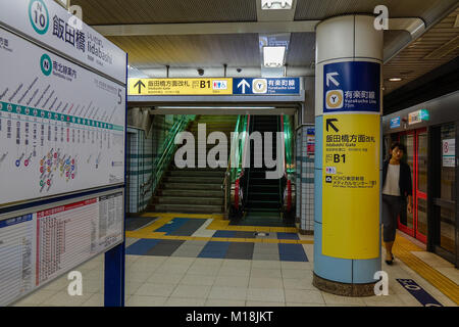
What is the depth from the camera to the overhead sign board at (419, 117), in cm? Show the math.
Edge pixels: (407, 119), (429, 113)
Real size across the view ≈ 38.6 cm
Size in the image = sqrt((429 - 407)^2 + (119 - 113)^2) = 23 px
Focal length ≈ 320 px
Distance from the camera = focal length * real size / size in the image = 320 * 38.6 / 23 = 537.0 cm
